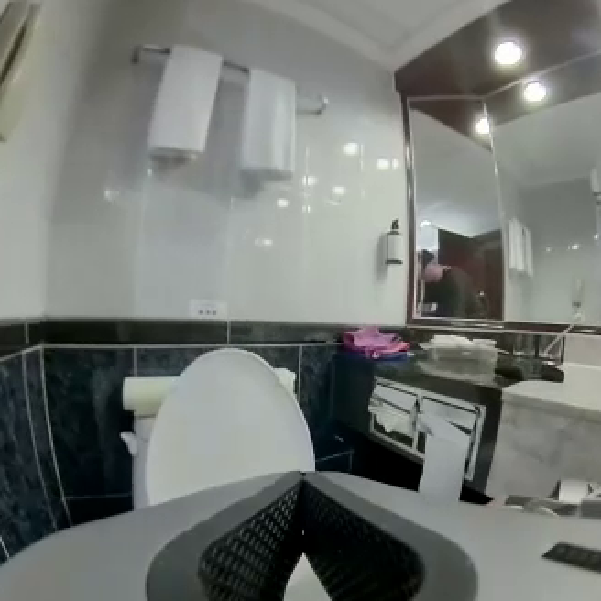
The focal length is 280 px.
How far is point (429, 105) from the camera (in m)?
1.002
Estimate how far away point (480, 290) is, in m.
1.000
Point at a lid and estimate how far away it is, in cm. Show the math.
Pixel: (224, 418)
Opposite edges: (152, 433), (296, 403)
Size in pixels = sqrt((296 - 152)^2 + (433 - 403)^2) = 147 px
Real size: about 29.5 cm
Depth = focal length * real size / size in pixels = 280 * 29.5 / 147 = 56.2 cm
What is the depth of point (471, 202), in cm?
100.2
